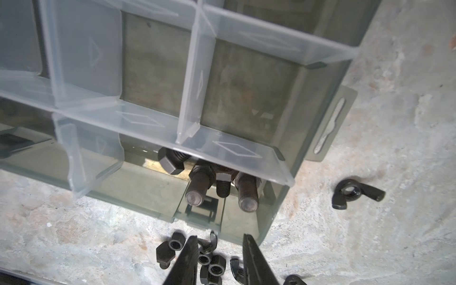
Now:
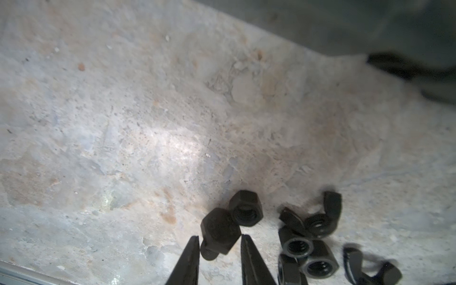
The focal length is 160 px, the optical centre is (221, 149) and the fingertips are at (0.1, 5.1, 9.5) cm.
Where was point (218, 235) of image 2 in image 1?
[162, 255]
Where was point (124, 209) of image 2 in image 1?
[120, 244]
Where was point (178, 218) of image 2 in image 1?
[148, 247]
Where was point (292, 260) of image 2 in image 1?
[204, 267]
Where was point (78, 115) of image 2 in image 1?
[97, 203]
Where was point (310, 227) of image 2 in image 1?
[205, 249]
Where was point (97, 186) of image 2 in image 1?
[106, 232]
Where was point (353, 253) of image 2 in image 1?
[233, 261]
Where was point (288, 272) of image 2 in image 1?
[202, 274]
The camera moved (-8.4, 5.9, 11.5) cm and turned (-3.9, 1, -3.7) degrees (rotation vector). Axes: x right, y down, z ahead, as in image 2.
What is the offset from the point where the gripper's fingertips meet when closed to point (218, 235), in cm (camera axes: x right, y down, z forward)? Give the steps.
Match in image 1: (162, 255)
Lens distortion: small
With the camera's turn undone = (162, 255) rotated by (3.9, -1, 3.7) degrees = (155, 237)
Disparity in x = 155 - 218 = -63 px
Pixels from centre = 155 - 221 = -66 px
Depth = (focal length * move right - pixels from centre * move ahead) / disparity = (160 * (-8.4) - (-66) * 11.5) / (-63) = (-1344 - (-759)) / (-63) = -585 / (-63) = 9.3 cm
Right of the camera: about -0.2 cm
Down from the camera: about 4.6 cm
From the fingertips = (right, down, depth) - fingertips = (-0.2, 4.6, 9.3) - (0.1, 5.1, 9.5) = (-0.3, -0.5, -0.2) cm
If I closed now, would that point be between the fingertips? yes
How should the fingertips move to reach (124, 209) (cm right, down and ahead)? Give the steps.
Match in image 1: (120, 244)
Lens distortion: small, but non-square pixels can throw off triangulation
Estimated depth: about 12.3 cm
Right of the camera: about -7.5 cm
Down from the camera: about 4.3 cm
From the fingertips = (right, down, depth) - fingertips = (-7.5, 4.3, 12.3) - (0.1, 5.1, 9.5) = (-7.6, -0.8, 2.8) cm
If I closed now, would that point be between the fingertips? no
